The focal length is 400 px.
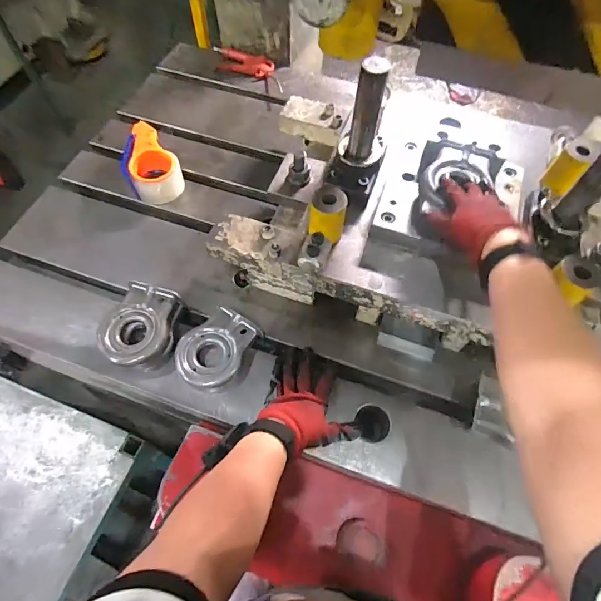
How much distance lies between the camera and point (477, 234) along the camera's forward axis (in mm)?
422

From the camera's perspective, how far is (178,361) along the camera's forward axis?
1.900 feet

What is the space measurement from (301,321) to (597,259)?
469 mm

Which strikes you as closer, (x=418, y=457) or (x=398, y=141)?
(x=418, y=457)

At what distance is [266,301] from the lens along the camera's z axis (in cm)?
68.1

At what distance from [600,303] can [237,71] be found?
0.903 metres

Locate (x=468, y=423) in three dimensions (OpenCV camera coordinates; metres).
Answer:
(0.238, 0.175, 0.560)

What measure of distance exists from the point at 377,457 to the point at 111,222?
59.9 centimetres

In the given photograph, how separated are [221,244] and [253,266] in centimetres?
5.9

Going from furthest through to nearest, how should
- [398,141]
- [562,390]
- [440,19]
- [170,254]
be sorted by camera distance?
[398,141], [170,254], [440,19], [562,390]

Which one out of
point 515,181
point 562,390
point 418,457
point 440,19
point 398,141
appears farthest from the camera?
point 398,141

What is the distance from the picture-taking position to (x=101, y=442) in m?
0.887

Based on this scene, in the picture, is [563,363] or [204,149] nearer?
[563,363]

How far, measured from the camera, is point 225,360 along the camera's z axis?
0.591m

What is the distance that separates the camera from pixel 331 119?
0.734m

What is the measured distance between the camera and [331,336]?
0.636 meters

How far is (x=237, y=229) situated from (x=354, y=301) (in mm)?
211

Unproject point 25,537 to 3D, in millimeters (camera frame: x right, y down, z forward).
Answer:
(-565, 489, 814)

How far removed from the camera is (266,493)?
367 millimetres

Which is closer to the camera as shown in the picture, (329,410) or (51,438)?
(329,410)

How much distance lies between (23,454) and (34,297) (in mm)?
453

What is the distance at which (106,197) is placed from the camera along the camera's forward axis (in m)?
0.737

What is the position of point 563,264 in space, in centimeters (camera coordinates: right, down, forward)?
(33.0, -4.6, 49.5)
